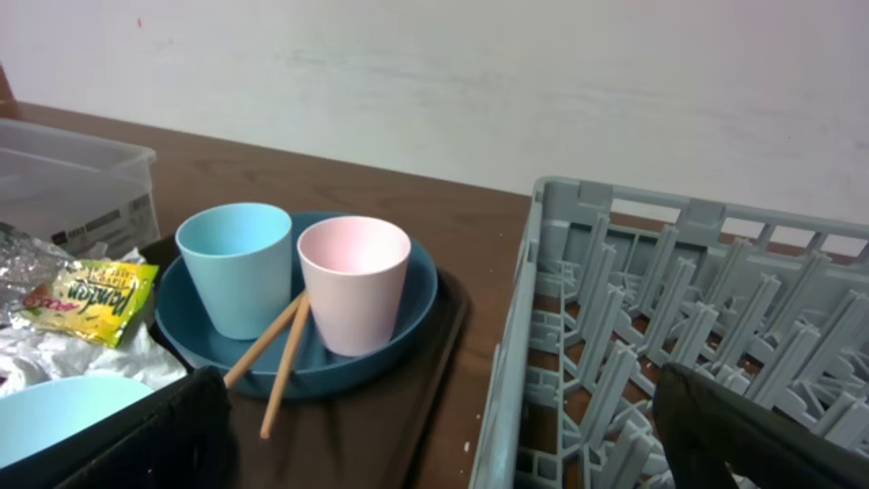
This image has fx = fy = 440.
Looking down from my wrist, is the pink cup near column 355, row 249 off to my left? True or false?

true

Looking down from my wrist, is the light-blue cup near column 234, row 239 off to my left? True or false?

true

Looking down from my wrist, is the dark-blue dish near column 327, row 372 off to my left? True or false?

true

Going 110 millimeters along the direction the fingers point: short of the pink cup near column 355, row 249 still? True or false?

true

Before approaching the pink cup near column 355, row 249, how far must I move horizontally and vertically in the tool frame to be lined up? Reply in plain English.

To center the pink cup near column 355, row 249 on the tool axis, the gripper moves 58 millimeters to the left and 69 millimeters down.

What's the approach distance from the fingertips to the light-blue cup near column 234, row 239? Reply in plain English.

In the pointing direction, the distance still to close between the jaws and the light-blue cup near column 234, row 239 is 230 millimeters.

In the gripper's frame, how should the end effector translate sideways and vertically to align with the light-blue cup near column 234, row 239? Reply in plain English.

The alignment correction needed for the light-blue cup near column 234, row 239 in the tool frame is 150 millimeters to the left and 65 millimeters down.

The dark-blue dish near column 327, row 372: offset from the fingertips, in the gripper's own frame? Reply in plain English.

In the end effector's own frame, reaching the dark-blue dish near column 327, row 372 takes a move of 63 millimeters to the left, 111 millimeters down and 137 millimeters forward.

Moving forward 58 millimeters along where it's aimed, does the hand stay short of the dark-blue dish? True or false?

true

